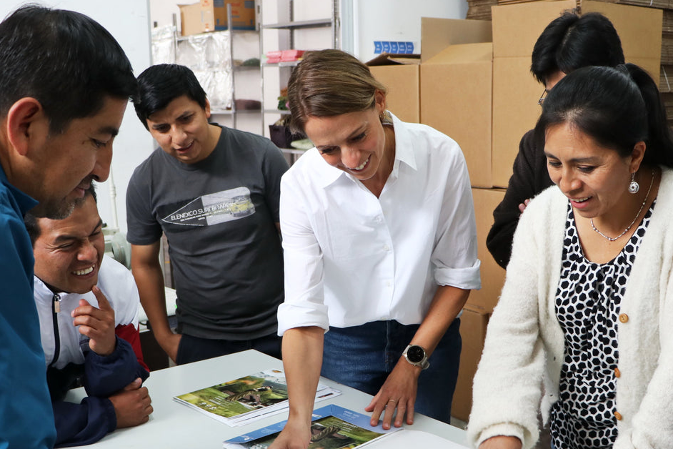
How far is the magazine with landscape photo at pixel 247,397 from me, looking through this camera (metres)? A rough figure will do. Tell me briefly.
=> I'd say 2.1 meters.
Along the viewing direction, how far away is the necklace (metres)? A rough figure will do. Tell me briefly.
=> The depth is 1.7 meters.
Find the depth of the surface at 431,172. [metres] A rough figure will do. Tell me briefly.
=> The camera is 2.1 meters from the surface at 431,172.
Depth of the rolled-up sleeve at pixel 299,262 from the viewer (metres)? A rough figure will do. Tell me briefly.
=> The camera is 2.0 meters from the rolled-up sleeve at pixel 299,262.
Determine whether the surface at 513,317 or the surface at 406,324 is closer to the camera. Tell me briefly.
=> Going with the surface at 513,317.
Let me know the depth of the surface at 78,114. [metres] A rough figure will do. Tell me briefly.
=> I'd estimate 1.3 meters.
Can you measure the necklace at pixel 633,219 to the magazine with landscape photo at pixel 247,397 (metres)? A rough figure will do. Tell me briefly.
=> Best guess: 0.9 meters.
